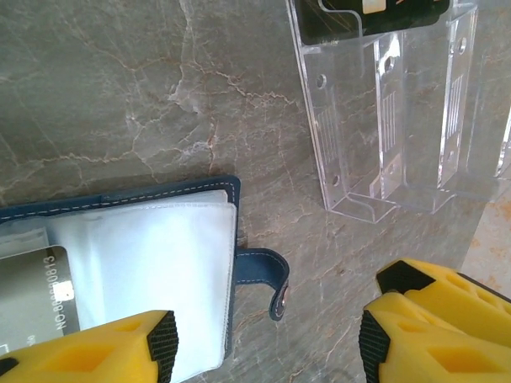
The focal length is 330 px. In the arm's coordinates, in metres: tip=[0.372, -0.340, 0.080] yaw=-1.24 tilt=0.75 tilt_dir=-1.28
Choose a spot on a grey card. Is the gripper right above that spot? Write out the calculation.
Grey card: pixel (32, 295)
Going straight down, the gripper lands at: (173, 246)
Gap right in the image ≈ -0.047 m
Gap up in the image ≈ 0.005 m (as if seen from straight overhead; perspective puts the point's pixel below the landing spot)
Image right, in the arm's axes = (cos(yaw), sin(yaw)) = (cos(-1.24), sin(-1.24)) = (0.325, -0.946)
Image up, in the arm's axes = (-sin(yaw), cos(yaw)) = (0.946, 0.325)
Move = gap right · image right + gap up · image up = -0.047 · (0.325, -0.946) + 0.005 · (0.946, 0.325) = (-0.011, 0.046) m
Goal = tip + move = (0.372, -0.340) + (-0.011, 0.046) = (0.361, -0.294) m
Length of the move = √((-0.011)² + 0.046²) = 0.047 m
Lined up (within 0.02 m)? 0.047 ≥ 0.02, so no
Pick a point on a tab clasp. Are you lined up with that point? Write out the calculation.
Tab clasp: pixel (270, 281)
Going straight down, the gripper lands at: (173, 246)
Gap right in the image ≈ 0.049 m
Gap up in the image ≈ -0.045 m
Image right, in the arm's axes = (cos(yaw), sin(yaw)) = (cos(-1.24), sin(-1.24)) = (0.325, -0.946)
Image up, in the arm's axes = (-sin(yaw), cos(yaw)) = (0.946, 0.325)
Move = gap right · image right + gap up · image up = 0.049 · (0.325, -0.946) + (-0.045) · (0.946, 0.325) = (-0.027, -0.061) m
Goal = tip + move = (0.372, -0.340) + (-0.027, -0.061) = (0.345, -0.401) m
Length of the move = √((-0.027)² + (-0.061)²) = 0.067 m
Lined up (within 0.02 m)? 0.067 ≥ 0.02, so no
